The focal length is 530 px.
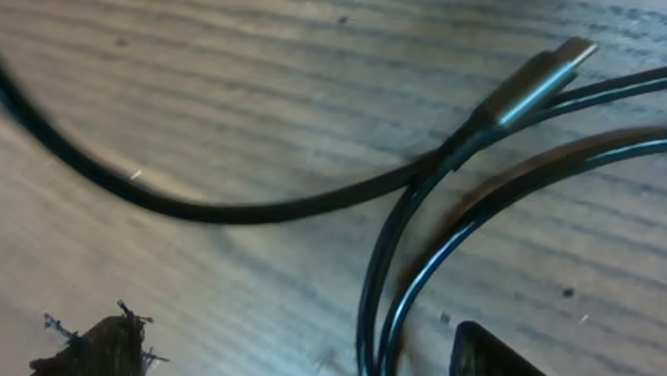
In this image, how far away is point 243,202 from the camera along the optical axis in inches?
6.32

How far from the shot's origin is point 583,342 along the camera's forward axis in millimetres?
141

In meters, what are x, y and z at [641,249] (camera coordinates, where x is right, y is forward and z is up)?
(0.074, 0.133, -0.015)

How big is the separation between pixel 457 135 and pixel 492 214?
22 millimetres

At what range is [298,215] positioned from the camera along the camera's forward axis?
0.512 ft

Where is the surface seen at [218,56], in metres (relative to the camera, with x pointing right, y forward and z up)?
(-0.034, 0.154, 0.040)

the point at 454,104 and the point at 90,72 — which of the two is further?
the point at 90,72

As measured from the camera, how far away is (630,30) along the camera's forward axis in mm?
125

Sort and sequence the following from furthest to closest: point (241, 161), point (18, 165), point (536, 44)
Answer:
point (18, 165)
point (241, 161)
point (536, 44)

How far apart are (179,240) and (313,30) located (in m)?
0.079

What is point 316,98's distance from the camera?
14.8 centimetres

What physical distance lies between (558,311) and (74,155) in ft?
0.513

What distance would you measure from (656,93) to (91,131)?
16.3 centimetres

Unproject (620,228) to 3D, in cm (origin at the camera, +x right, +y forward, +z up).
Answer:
(7.0, 13.3, -1.0)

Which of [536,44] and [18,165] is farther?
[18,165]

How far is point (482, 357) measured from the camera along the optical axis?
0.272 ft

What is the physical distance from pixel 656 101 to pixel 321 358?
0.370 ft

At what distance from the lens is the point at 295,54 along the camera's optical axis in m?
0.148

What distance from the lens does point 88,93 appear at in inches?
6.65

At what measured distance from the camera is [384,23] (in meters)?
0.139

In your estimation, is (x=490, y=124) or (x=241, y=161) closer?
(x=490, y=124)

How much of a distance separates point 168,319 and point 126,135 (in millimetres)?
63

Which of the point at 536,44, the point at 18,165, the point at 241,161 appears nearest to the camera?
the point at 536,44
